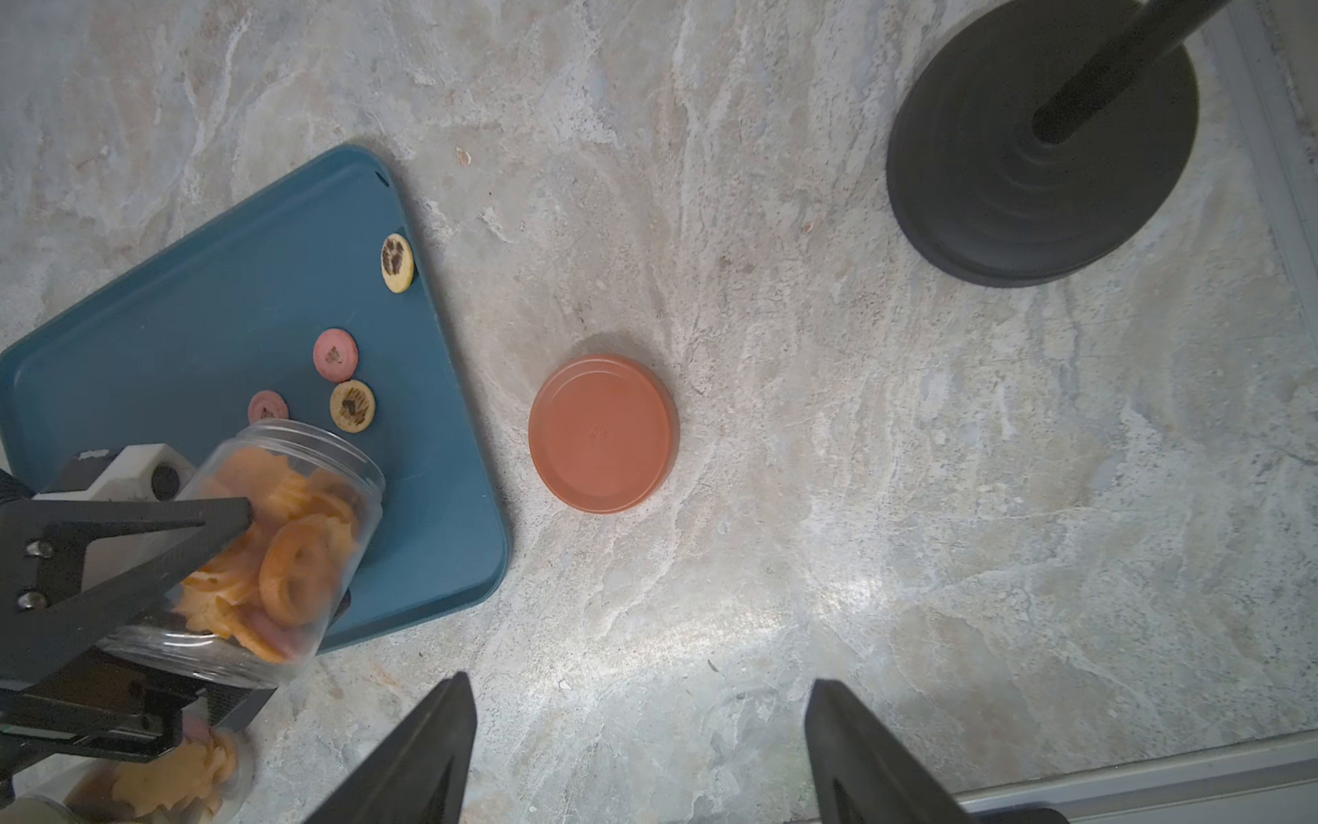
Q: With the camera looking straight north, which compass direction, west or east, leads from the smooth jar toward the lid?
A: east
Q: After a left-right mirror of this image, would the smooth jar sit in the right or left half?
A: right
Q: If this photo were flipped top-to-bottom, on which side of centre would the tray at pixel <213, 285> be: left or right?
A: left
